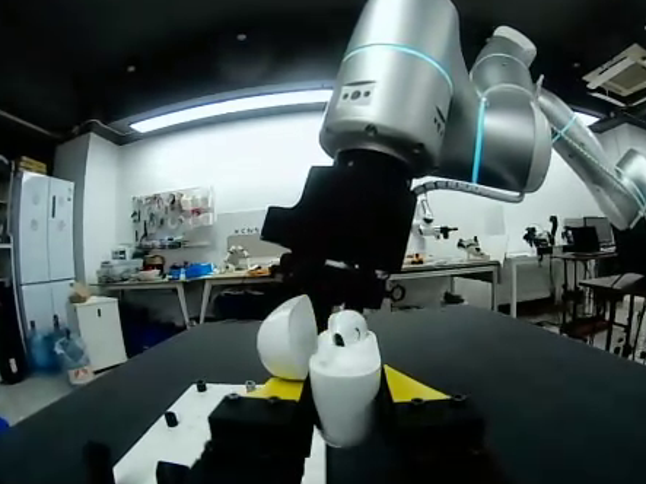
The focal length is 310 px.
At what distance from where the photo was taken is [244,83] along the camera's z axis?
110.62 inches

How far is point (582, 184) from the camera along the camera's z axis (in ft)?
9.547

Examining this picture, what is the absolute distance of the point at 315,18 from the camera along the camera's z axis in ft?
8.340

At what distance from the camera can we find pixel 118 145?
3371 mm

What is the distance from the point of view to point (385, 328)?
560 millimetres

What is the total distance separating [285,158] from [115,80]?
2.521m

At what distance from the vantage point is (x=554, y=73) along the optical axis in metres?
2.608

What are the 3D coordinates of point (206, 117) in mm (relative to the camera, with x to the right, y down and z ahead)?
(-1356, -1425, 3150)

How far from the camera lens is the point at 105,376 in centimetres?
33.1

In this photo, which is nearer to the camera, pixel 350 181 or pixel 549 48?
pixel 350 181

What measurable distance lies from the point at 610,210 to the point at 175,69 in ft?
12.485

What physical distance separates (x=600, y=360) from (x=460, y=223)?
2.925 m

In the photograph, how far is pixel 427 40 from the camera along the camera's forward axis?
7.65 inches

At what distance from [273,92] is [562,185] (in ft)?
11.598

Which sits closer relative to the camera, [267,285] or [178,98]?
[267,285]

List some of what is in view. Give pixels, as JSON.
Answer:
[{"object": "lid", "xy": [289, 337]}]

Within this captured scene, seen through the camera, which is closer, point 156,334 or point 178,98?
point 156,334

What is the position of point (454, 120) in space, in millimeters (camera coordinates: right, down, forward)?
(109, -105, 230)
